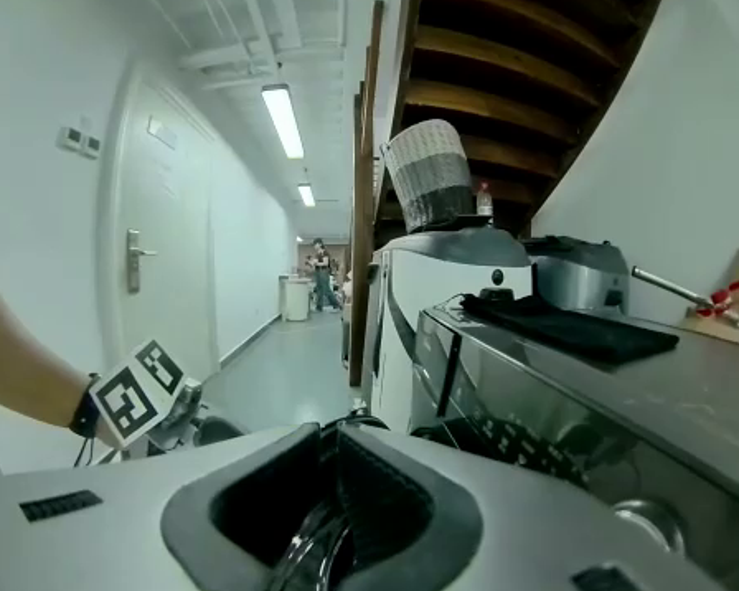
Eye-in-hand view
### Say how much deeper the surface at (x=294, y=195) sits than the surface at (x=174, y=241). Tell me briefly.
Roughly 2.62 m.

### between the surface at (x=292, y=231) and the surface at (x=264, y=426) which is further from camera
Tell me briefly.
The surface at (x=292, y=231), by depth.

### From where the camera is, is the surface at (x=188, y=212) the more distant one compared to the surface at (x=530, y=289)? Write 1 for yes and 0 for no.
1

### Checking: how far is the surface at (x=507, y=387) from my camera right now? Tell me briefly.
About 0.22 m from the camera.

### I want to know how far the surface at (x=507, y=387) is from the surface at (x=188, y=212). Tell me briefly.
~1.96 m

